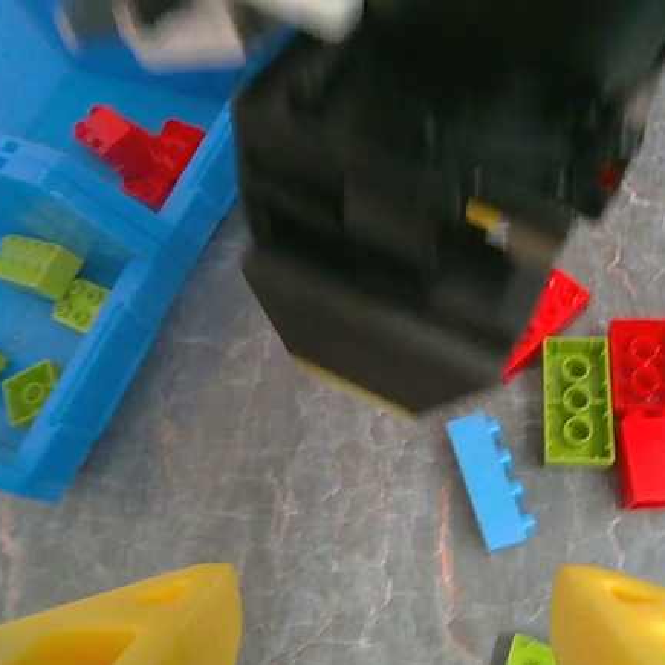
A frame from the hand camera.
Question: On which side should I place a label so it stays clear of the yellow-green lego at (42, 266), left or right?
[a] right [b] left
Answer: a

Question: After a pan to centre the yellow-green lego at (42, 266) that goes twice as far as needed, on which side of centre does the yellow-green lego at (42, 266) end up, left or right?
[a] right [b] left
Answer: a

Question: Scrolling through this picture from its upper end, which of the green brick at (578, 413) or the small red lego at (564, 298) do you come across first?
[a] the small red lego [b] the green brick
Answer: a

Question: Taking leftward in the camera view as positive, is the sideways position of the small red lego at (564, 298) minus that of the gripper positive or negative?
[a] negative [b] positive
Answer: a

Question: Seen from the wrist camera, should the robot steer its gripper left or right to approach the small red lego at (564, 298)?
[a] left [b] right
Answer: b

